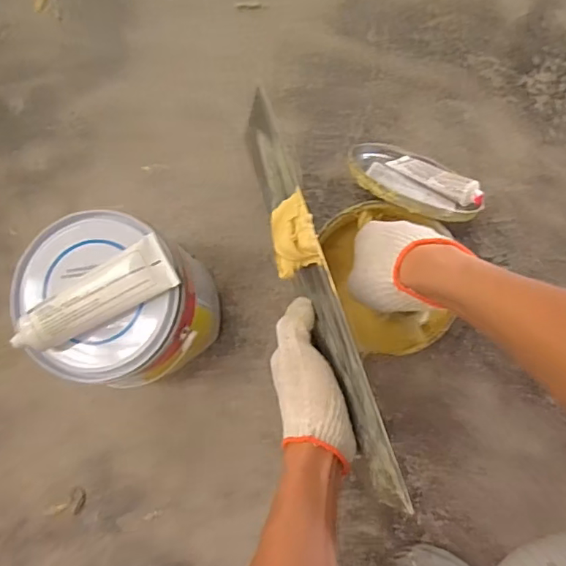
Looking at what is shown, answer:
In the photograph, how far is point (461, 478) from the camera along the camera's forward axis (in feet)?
1.90

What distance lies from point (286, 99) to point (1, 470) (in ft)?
1.83

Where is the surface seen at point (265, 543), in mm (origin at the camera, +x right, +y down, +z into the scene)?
(-11, 172, 347)

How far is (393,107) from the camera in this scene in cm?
63.8

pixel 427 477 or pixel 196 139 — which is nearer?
pixel 427 477

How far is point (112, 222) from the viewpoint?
1.561 feet

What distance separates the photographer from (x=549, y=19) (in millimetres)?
635

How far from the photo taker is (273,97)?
2.130 feet

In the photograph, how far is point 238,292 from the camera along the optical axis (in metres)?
0.62

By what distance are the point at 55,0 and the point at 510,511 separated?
825 millimetres

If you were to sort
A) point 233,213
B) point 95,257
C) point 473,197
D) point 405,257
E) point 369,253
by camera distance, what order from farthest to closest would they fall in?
point 233,213, point 473,197, point 95,257, point 369,253, point 405,257

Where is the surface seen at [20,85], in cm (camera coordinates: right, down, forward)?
(-34.0, -25.6, 68.1)

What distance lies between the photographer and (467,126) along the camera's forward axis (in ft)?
2.06

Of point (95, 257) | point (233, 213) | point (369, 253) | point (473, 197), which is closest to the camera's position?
point (369, 253)

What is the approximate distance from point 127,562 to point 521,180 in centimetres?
63.0

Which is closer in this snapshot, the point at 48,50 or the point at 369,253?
the point at 369,253

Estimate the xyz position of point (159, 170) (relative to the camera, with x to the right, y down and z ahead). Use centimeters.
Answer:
(-15.3, -14.0, 65.5)

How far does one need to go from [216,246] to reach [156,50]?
272 millimetres

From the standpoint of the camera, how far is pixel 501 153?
0.62 metres

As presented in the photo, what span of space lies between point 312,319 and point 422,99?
0.35 metres

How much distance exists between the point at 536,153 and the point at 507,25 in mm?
163

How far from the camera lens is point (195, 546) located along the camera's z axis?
58.1 centimetres

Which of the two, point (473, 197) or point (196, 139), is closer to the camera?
point (473, 197)
